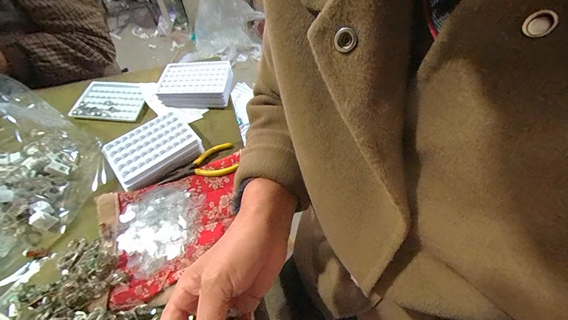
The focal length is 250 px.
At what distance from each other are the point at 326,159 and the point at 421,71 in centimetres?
9.0

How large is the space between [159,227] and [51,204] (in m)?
0.171

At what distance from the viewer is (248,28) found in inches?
65.64

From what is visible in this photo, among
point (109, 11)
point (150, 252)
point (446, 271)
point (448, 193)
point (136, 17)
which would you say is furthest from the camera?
point (136, 17)

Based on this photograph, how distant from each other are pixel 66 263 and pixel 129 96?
30.2cm

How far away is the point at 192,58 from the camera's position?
5.530 ft

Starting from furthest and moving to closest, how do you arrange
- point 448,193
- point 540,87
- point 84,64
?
point 84,64 → point 448,193 → point 540,87

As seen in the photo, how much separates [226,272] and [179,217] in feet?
0.634

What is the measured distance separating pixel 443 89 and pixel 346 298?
1.009 feet

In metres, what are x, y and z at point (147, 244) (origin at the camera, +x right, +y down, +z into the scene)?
(-0.178, 0.110, 0.332)

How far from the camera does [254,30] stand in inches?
66.29

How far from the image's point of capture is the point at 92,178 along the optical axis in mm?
406

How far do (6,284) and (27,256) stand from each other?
1.35 inches

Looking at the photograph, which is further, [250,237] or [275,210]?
[275,210]

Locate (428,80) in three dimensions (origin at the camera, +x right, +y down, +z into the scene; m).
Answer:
(0.077, -0.042, 0.135)

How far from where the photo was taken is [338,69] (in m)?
0.132

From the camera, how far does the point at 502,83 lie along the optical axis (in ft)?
0.370

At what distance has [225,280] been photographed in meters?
0.188

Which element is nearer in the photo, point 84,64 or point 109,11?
point 84,64

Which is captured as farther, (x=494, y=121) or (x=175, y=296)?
(x=175, y=296)

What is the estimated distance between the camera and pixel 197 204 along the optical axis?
1.201 ft

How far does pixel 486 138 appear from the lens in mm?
119

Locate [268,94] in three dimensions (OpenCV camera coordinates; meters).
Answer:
(-0.019, -0.083, 0.322)
